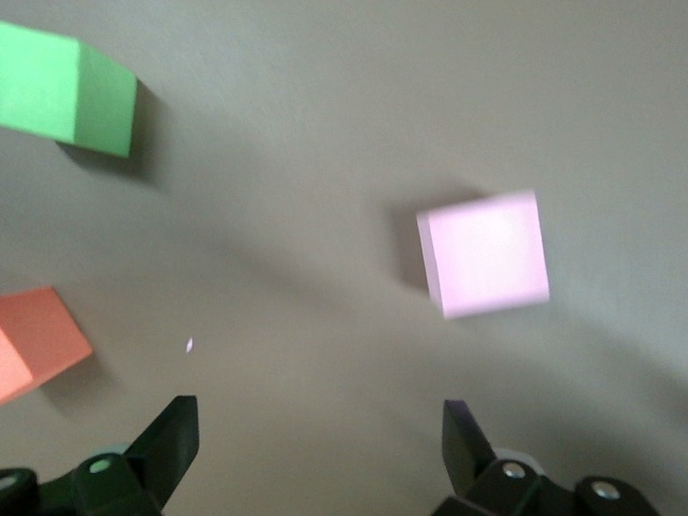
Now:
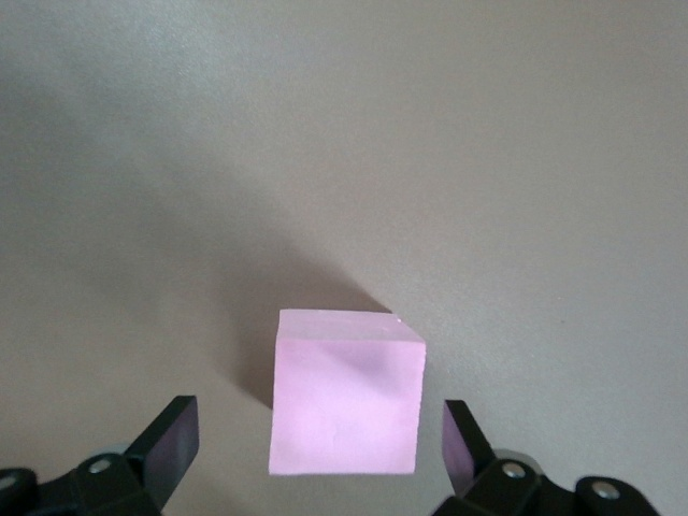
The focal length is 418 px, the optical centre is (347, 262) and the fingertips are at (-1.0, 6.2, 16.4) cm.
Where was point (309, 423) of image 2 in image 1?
[465, 272]
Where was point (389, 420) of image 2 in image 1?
[522, 257]
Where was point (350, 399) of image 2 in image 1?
[490, 248]
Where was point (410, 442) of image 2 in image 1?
[540, 268]
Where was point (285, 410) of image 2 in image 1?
[446, 267]
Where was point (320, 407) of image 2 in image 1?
[470, 260]
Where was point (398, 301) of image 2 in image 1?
[505, 185]
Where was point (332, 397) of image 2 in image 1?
[477, 251]
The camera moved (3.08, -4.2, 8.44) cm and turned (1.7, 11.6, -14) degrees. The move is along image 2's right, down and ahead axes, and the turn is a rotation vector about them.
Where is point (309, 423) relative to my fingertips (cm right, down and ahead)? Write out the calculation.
In image 1: (465, 272)
Lens distortion: small
With the camera's turn undone = (465, 272) rotated by (-1.7, -11.6, 14) degrees = (371, 301)
Disparity in y = 301 − 423 = -122 px
Pixels from centre = 301 − 262 = 39 px
Depth = (focal length × move down − pixels from centre × move ahead) / disparity = (418 × (-4.2) − 39 × 8.44) / (-122) = (-1755.6 − 329.16) / (-122) = -2084.76 / (-122) = 17.1 cm
Right of the camera = (x − centre x) × depth / focal length = (309 − 347) × 17.1 / 418 = -1.6 cm
Down from the camera = (y − centre y) × depth / focal length = (423 − 262) × 17.1 / 418 = 6.6 cm
Offset = (right, down, depth) − fingertips = (-1.6, 6.6, 17.1) − (-1.0, 6.2, 16.4) = (-0.6, 0.4, 0.7) cm
Would the fingertips close on that exact spot? maybe
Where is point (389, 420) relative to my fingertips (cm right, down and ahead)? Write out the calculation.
In image 1: (522, 257)
Lens distortion: small
With the camera's turn undone = (522, 257) rotated by (-1.7, -11.6, 14) degrees = (425, 299)
Disparity in y = 299 − 420 = -121 px
Pixels from centre = 299 − 262 = 37 px
Depth = (focal length × move down − pixels from centre × move ahead) / disparity = (418 × (-4.2) − 37 × 8.44) / (-121) = (-1755.6 − 312.28) / (-121) = -2067.88 / (-121) = 17.1 cm
Right of the camera = (x − centre x) × depth / focal length = (389 − 347) × 17.1 / 418 = 1.7 cm
Down from the camera = (y − centre y) × depth / focal length = (420 − 262) × 17.1 / 418 = 6.5 cm
Offset = (right, down, depth) − fingertips = (1.7, 6.5, 17.1) − (-1.0, 6.2, 16.4) = (2.7, 0.3, 0.7) cm
Would the fingertips close on that exact spot? maybe
